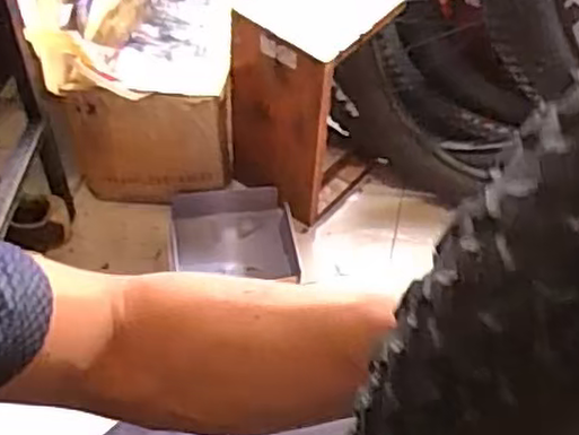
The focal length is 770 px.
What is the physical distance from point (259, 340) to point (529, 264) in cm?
24.3

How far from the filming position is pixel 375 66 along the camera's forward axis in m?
1.457

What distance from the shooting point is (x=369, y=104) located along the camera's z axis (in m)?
1.464

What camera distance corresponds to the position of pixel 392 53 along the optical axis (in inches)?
56.89

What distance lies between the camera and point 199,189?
4.511 feet

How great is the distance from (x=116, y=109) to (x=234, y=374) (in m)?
0.953

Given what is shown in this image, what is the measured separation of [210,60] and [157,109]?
0.421 ft

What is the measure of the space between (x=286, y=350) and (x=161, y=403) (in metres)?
0.082

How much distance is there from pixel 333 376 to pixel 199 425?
0.300 ft

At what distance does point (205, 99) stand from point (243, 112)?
0.094m

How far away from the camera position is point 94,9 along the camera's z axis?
129.8 centimetres

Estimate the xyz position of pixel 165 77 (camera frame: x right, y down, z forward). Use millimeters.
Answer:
(-196, -221, 1263)

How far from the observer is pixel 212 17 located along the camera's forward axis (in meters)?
1.407

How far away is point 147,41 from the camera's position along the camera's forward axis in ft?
4.274

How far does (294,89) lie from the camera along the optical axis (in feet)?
4.040

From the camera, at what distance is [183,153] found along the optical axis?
1317 mm

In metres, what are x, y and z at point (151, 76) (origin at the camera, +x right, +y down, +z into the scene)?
(-0.217, -0.222, 1.259)

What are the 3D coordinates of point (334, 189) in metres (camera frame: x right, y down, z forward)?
(0.088, -0.051, 1.468)
